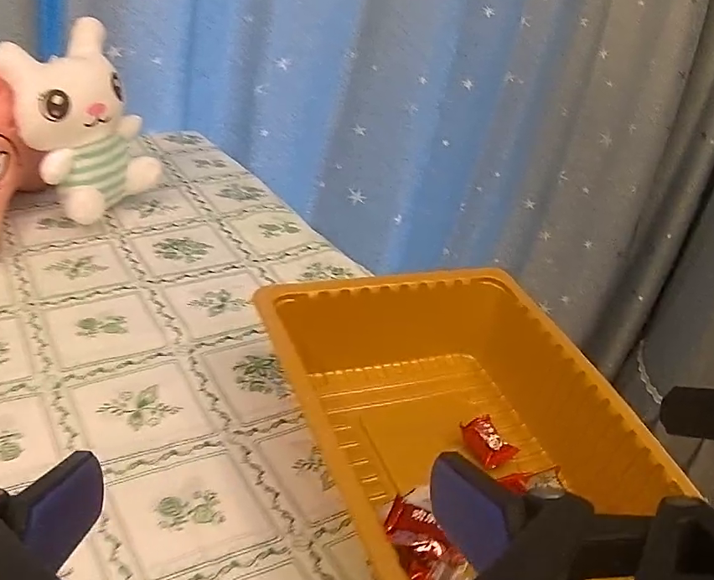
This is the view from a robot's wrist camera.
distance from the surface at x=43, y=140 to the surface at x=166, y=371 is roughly 25.6 centimeters
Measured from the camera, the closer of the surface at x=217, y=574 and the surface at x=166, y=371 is the surface at x=217, y=574.
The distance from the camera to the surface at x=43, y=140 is 50.3 centimeters.
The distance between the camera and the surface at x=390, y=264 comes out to 107.7 centimeters.
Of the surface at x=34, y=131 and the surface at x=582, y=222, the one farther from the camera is the surface at x=582, y=222.
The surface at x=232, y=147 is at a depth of 89.2 centimeters.
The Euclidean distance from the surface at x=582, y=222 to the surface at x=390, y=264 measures 39.4 centimeters.
